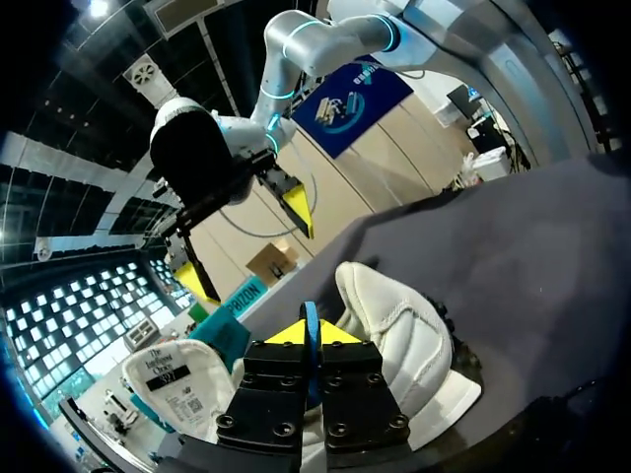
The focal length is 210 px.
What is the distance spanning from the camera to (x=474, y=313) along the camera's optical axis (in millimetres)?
136

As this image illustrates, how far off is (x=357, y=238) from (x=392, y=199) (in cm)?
175.7

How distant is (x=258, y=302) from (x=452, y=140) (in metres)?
2.945

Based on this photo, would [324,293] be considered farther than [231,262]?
No

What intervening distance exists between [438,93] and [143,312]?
10.219m

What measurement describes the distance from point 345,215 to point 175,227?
2.111 m

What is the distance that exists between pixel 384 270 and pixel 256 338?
0.417m

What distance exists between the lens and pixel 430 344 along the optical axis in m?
0.082

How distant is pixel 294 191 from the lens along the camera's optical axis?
0.160m

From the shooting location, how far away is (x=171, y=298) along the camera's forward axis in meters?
6.820

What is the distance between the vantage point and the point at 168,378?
91 mm

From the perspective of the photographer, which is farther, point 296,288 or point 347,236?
point 347,236

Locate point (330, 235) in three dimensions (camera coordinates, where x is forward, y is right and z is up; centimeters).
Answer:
(223.0, 18.0, 6.6)

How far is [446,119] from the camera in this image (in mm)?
1970

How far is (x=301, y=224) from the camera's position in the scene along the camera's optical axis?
0.159 metres

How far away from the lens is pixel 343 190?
7.088 feet

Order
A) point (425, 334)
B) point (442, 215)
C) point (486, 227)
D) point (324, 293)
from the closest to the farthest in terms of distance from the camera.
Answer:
point (425, 334) → point (486, 227) → point (442, 215) → point (324, 293)

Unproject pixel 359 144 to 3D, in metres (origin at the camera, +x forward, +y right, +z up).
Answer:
(2.089, 0.501, 1.069)

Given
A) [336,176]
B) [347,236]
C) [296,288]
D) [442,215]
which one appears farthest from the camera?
[336,176]

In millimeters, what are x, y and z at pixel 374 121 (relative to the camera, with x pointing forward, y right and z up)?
(1593, 539, 1071)

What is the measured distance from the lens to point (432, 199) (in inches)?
17.25

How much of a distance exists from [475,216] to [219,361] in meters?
0.355

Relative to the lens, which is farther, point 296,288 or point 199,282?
point 296,288
